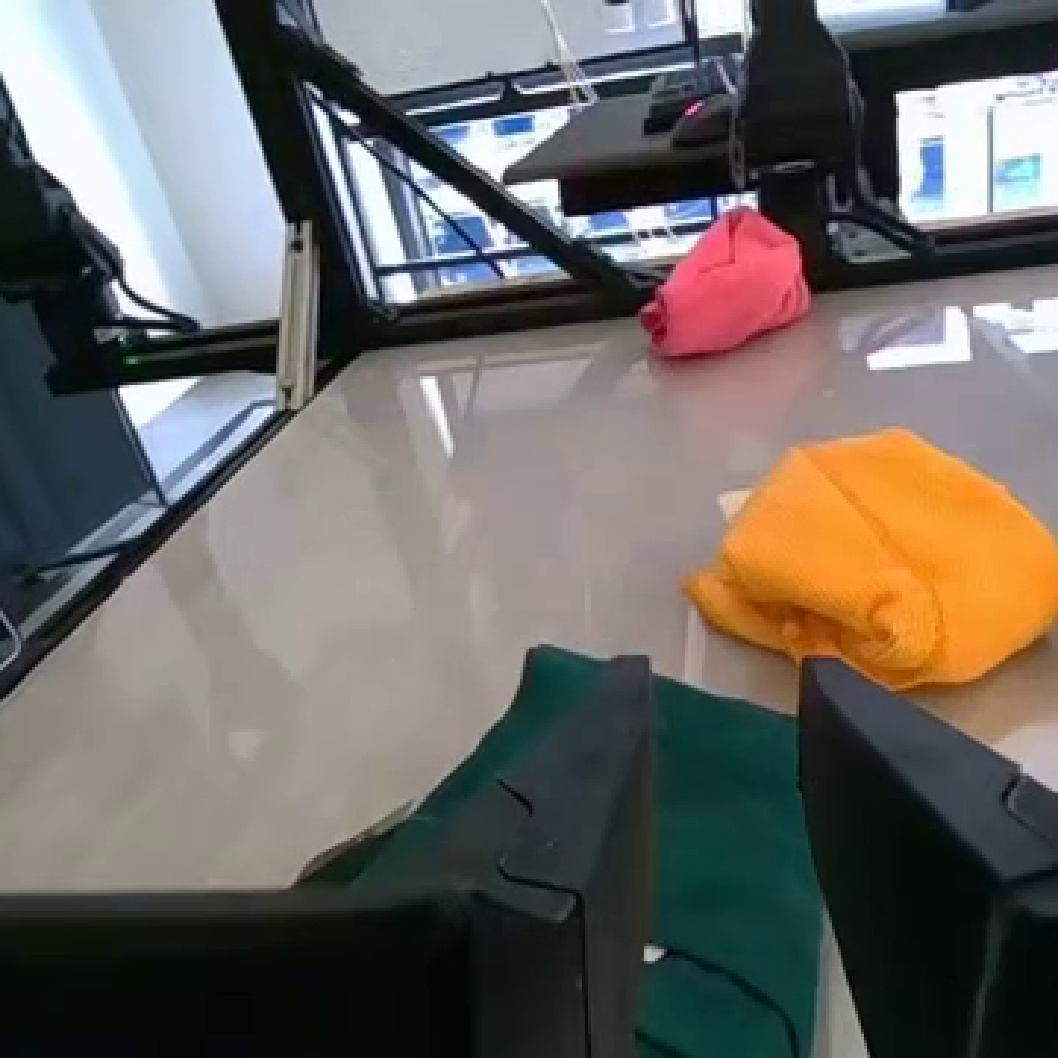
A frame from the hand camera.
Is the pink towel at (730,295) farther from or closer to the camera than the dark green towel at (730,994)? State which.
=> Farther.
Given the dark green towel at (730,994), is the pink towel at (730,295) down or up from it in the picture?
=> Up.
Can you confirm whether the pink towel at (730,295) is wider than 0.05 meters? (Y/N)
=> Y.
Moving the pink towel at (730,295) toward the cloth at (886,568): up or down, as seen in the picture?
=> Down.
